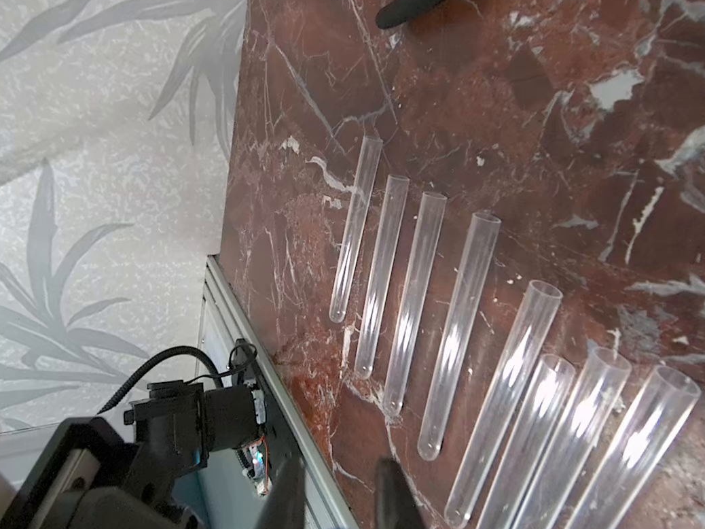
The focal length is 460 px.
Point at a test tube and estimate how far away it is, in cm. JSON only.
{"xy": [430, 202], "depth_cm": 28.8}
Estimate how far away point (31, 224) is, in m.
0.660
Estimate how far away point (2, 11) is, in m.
0.566
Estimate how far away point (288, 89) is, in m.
0.500
